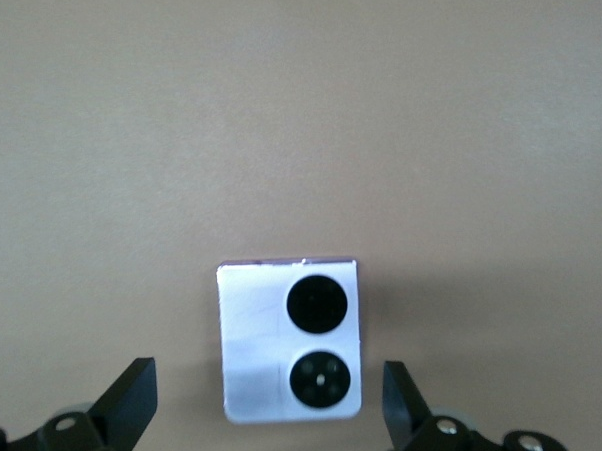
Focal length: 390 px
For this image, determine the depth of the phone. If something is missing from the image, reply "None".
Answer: Roughly 8.2 in.
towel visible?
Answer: No.
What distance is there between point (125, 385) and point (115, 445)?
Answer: Roughly 0.7 in.
